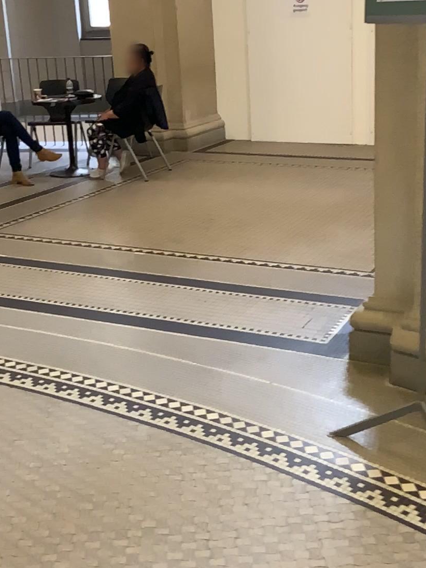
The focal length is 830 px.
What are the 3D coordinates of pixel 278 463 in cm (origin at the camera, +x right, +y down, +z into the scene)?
(22, 59, 281)

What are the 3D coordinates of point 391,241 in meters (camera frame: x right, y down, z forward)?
(0.73, -0.17, 3.37)

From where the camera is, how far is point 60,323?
420 cm

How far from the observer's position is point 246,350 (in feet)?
12.2

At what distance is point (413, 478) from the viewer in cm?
267

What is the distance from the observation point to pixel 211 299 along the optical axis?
14.4ft

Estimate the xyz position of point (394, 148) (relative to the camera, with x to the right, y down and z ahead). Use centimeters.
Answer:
(71, -53, 318)

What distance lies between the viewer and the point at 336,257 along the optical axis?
4.77 metres

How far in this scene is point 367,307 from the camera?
3572 mm

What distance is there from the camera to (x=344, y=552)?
7.73 feet

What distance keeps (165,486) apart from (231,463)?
0.25 m

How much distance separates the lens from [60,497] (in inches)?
106

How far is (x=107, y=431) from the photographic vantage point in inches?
121
